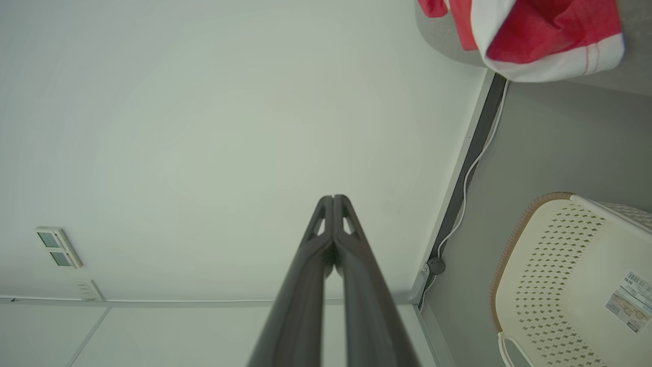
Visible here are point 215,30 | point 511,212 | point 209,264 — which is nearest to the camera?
point 215,30

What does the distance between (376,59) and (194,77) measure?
39.4cm

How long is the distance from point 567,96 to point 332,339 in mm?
853

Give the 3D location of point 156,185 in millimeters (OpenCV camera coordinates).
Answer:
(-440, 10, 645)

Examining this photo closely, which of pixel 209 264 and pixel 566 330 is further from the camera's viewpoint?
pixel 209 264

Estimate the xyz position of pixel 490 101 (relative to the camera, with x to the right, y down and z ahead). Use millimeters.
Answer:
(397, -193, 597)

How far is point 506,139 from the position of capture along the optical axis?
58.0 cm

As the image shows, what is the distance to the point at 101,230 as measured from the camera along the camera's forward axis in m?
0.697

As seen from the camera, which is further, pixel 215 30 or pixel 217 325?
pixel 217 325

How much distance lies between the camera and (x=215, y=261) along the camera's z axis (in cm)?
78.6

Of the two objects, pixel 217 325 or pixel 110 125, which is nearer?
pixel 110 125

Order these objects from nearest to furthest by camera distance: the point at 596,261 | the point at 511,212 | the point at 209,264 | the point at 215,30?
the point at 596,261 → the point at 215,30 → the point at 511,212 → the point at 209,264

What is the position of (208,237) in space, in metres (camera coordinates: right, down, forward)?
(-0.347, 0.165, 0.740)

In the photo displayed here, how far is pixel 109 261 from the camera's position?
0.753m

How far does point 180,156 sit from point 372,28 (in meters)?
0.528

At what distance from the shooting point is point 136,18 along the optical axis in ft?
1.546

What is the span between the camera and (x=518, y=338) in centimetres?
41.2

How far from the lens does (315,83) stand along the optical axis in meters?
0.561

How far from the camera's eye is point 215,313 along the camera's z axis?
33.23 inches

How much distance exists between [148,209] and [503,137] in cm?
92.6

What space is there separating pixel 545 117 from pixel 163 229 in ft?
3.158

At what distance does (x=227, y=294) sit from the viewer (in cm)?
86.2

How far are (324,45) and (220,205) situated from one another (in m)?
0.484
